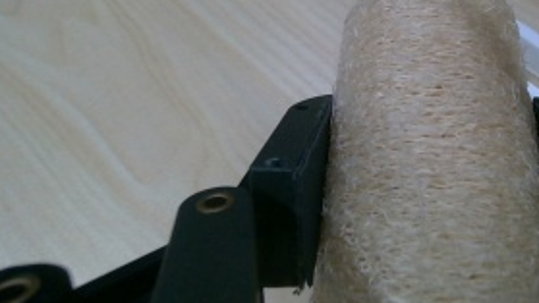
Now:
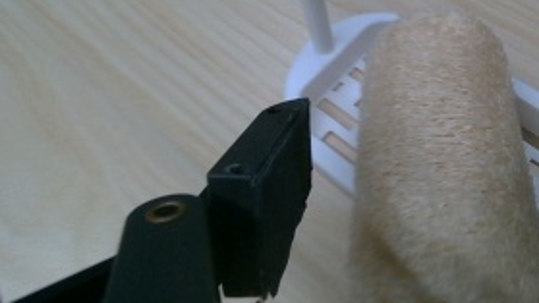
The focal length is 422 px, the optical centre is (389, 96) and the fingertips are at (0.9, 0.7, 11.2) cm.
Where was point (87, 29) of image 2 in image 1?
[195, 2]
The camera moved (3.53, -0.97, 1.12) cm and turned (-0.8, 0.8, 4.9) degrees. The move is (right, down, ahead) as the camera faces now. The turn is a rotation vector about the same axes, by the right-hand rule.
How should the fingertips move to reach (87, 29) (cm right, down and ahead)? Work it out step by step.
Same point in image 1: (195, 2)
Lens distortion: small
With the camera's turn undone = (195, 2) rotated by (0.8, -0.8, -4.9) degrees = (180, 13)
Parallax in x = 180 - 87 = 93 px
Pixels from centre = 180 - 389 = -209 px
Depth = (focal length * move right - pixels from centre * move ahead) / parallax = (422 * 3.53 - (-209) * 1.12) / 93 = (1489.66 - (-234.08)) / 93 = 1723.74 / 93 = 18.5 cm
Right of the camera: about -13.4 cm
Down from the camera: about -2.9 cm
From the fingertips = (right, down, depth) - fingertips = (-13.4, -2.9, 18.5) - (0.9, 0.7, 11.2) = (-14.3, -3.6, 7.3) cm
Between the fingers? no
